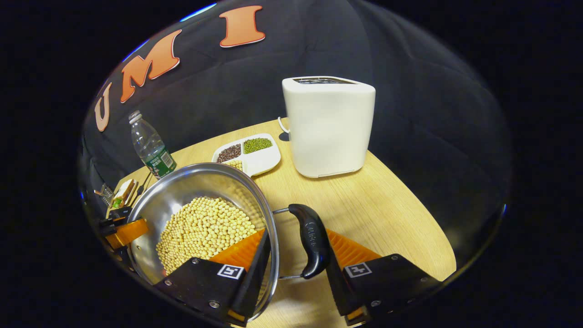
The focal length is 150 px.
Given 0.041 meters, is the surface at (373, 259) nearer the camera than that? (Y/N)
N
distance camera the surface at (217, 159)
0.317 meters
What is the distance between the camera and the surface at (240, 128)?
0.533 meters
